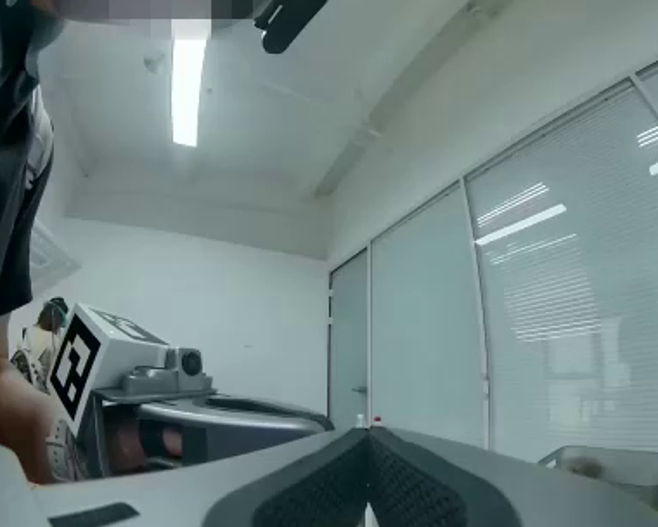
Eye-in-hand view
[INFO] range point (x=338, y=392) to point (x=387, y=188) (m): 2.1
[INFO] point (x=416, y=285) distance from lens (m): 1.8
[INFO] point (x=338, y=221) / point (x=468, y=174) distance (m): 1.9
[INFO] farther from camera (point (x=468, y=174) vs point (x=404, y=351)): point (x=404, y=351)
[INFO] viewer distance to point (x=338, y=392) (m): 2.5
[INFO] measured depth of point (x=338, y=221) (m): 3.2
